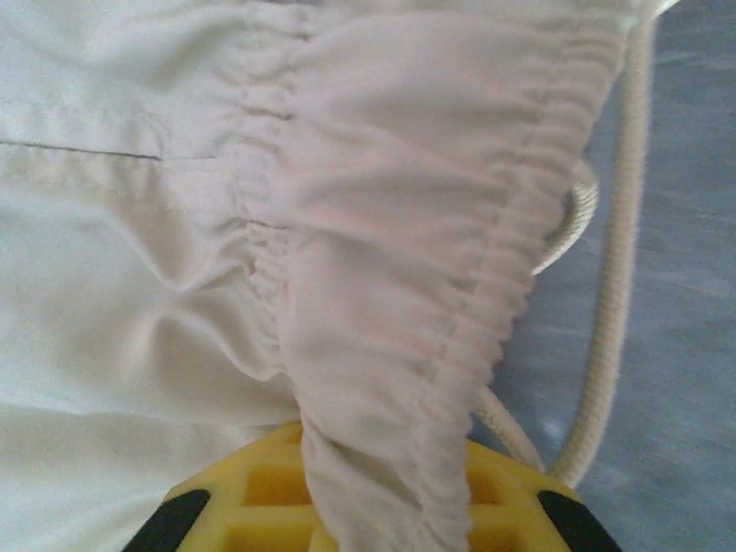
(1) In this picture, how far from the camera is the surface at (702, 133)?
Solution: The surface at (702, 133) sits about 10.2 cm away.
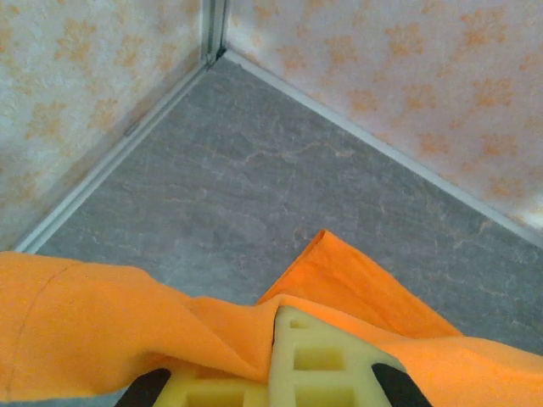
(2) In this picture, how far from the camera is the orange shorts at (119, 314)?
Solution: The orange shorts at (119, 314) sits about 7.3 cm away.
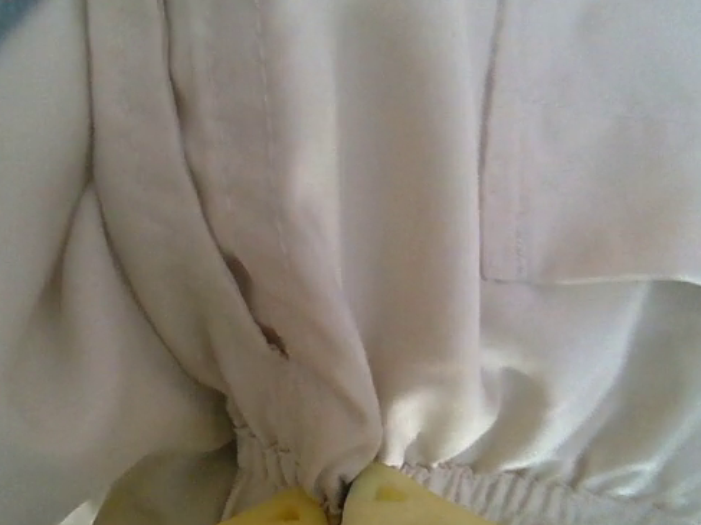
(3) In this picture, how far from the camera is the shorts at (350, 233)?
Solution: The shorts at (350, 233) sits about 12.0 cm away.
